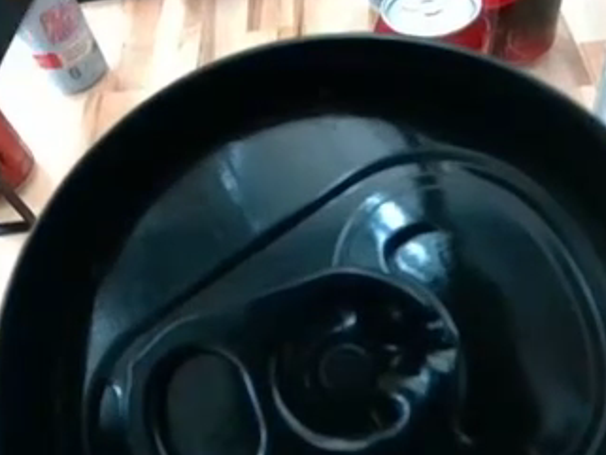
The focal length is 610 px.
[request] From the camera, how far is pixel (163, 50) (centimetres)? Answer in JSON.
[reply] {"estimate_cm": 56.0}
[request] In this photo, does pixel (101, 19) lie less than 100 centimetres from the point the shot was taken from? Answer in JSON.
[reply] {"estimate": true}
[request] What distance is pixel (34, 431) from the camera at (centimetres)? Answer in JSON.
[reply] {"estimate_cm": 6.4}
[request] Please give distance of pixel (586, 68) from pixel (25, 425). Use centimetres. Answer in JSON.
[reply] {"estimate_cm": 49.4}
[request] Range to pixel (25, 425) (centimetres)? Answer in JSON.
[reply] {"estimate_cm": 6.2}
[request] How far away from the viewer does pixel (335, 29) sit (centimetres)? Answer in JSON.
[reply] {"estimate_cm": 53.9}
